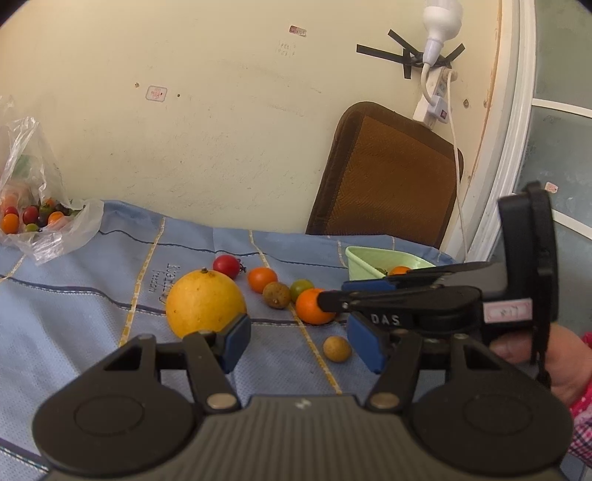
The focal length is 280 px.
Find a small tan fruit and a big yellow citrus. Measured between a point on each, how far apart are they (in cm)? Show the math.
Small tan fruit: at (337, 349), depth ~ 22.2 cm
Big yellow citrus: at (205, 304), depth ~ 18.1 cm
Gap in the image plane ~ 10.6 cm
Depth gap = 22.2 - 18.1 = 4.1 cm
Straight-line distance = sqrt(gap in the image plane**2 + depth gap**2) = sqrt(10.6**2 + 4.1**2) = 11.4 cm
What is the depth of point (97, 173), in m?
0.36
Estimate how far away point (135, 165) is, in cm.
38.7
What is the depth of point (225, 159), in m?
0.44
